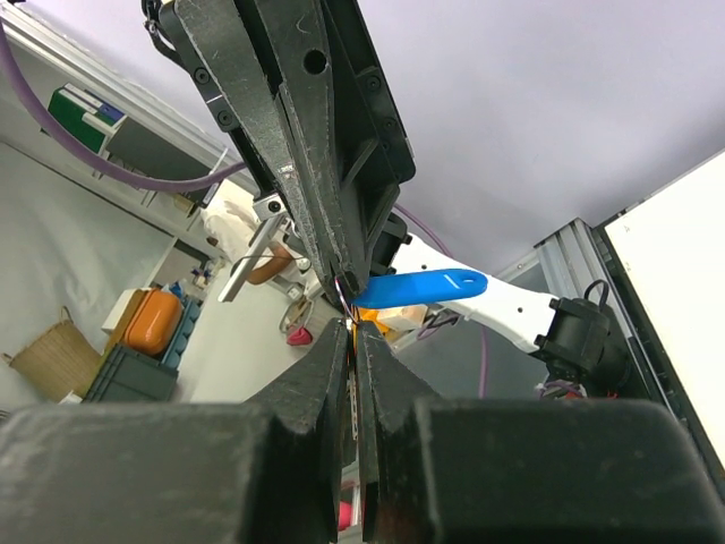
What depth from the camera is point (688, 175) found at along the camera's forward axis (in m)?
0.635

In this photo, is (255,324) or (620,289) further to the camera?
(255,324)

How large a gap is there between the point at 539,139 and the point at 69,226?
112.38 inches

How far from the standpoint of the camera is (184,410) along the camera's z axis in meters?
0.034

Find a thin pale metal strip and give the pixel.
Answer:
[352,399]

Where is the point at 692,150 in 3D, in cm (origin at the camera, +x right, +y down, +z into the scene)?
(49.3, -17.8, 65.4)

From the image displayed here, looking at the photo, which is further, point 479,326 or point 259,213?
point 479,326

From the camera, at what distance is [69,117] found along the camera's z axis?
2464 millimetres

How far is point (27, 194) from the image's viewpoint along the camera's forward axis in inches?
102.78

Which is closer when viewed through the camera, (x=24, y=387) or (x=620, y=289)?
(x=620, y=289)

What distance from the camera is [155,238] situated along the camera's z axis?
3.020 metres

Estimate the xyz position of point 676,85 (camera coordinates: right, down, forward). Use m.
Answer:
(0.426, -0.249, 0.594)

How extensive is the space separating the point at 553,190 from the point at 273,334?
7.849ft

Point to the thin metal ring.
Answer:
[343, 296]

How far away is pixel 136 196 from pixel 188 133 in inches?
98.56

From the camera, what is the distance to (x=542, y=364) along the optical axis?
673 millimetres

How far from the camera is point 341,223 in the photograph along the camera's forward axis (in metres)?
0.137

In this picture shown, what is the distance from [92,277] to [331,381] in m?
2.946

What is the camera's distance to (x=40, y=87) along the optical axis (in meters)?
2.560
